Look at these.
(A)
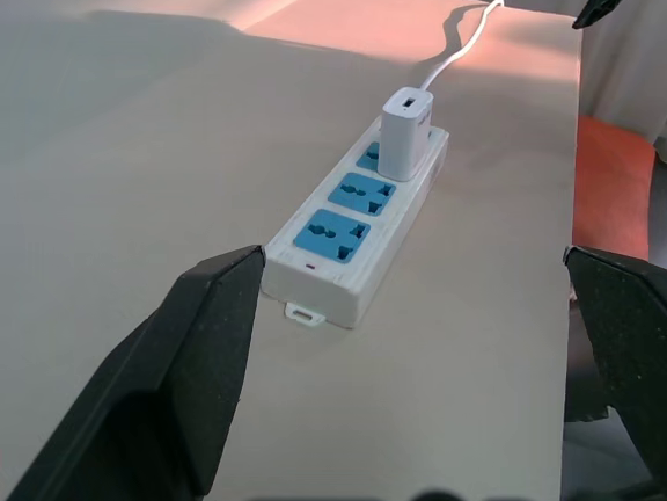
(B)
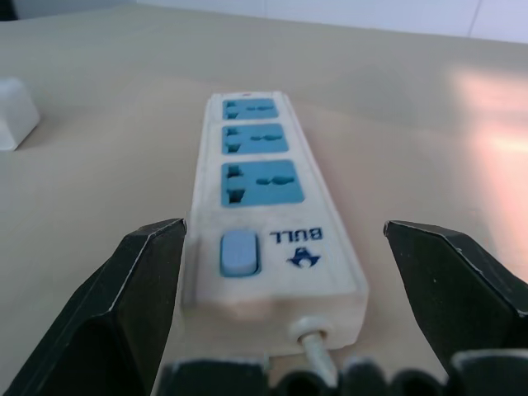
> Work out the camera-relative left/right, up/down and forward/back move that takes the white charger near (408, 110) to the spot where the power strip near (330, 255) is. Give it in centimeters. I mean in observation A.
Left: 4.5 cm, down: 8.7 cm and back: 2.8 cm
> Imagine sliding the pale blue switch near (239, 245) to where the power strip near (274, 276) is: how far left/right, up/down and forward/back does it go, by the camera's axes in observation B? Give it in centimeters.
Right: 1.1 cm, down: 0.9 cm and back: 0.7 cm
